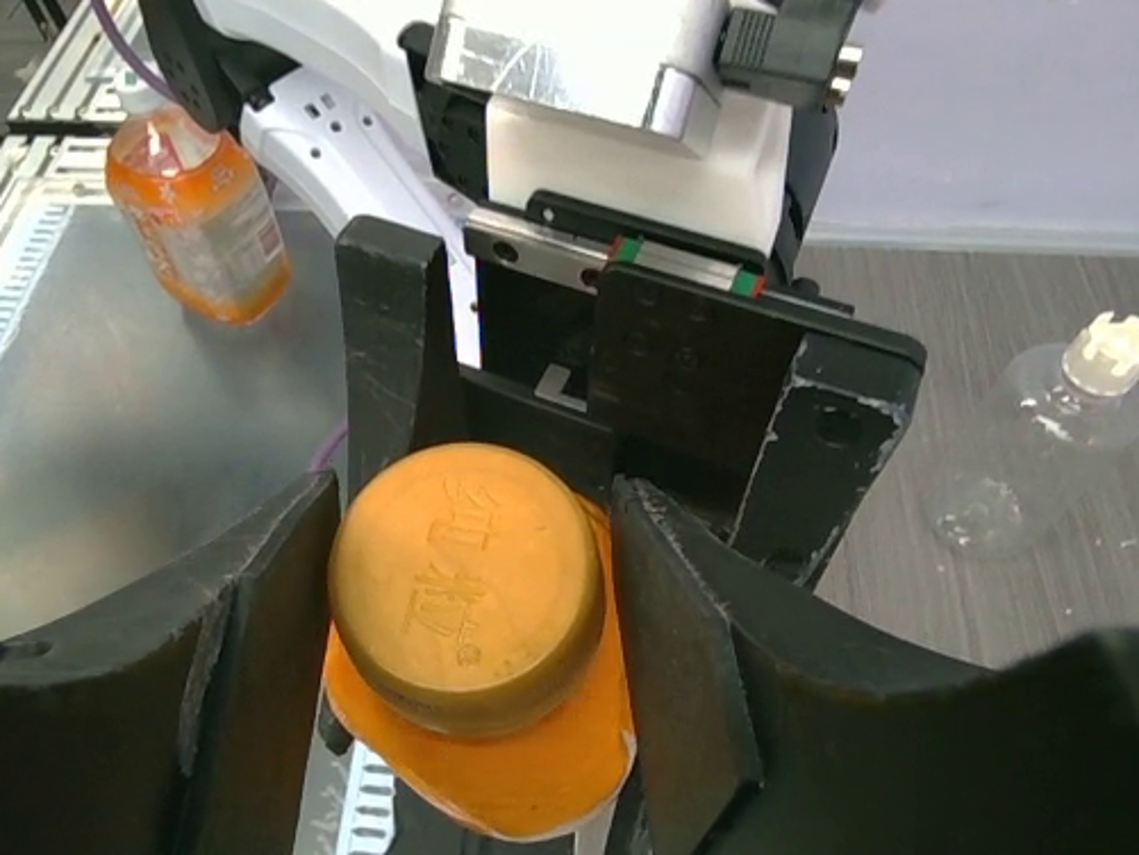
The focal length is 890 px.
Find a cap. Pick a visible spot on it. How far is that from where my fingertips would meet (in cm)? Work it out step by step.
Where the fingertips would meet: pixel (470, 493), depth ≈ 14.9 cm
Cap: pixel (1112, 353), depth ≈ 41.0 cm
Ahead = object depth − fingertip depth = 41.0 − 14.9 = 26.1 cm
Right of the fingertips ≈ 29.4 cm
Down from the fingertips ≈ -3.3 cm
Distance = √(ahead² + right² + down²) = √(26.1² + 29.4² + (-3.3)²) = 39.5 cm
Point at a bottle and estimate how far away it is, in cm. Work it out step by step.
Position in the image: (1067, 408)
Edges: (994, 392), (1101, 477)
Size in the image = √((1101 − 994)² + (477 − 392)²) = 137 px
Actual size ≈ 7.0 cm
Depth = focal length × actual size / size in the image = 890 × 7.0 / 137 = 45.5 cm
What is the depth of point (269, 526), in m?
0.114
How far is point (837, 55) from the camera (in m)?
0.121
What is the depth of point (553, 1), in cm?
12.5
